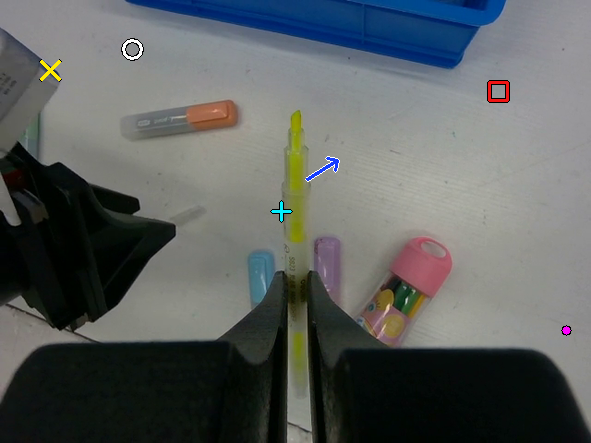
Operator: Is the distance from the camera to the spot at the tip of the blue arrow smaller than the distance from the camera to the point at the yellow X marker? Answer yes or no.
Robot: No.
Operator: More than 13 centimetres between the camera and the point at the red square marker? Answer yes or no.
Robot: Yes.
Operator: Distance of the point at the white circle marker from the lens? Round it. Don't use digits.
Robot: Thirty-seven centimetres.
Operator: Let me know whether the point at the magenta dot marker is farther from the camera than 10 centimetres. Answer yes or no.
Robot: Yes.
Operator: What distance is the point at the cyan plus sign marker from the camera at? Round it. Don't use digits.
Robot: Thirty-four centimetres.
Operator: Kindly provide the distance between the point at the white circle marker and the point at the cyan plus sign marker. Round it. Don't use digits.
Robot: Twenty-three centimetres.
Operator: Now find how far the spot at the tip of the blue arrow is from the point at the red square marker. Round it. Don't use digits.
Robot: Fifteen centimetres.
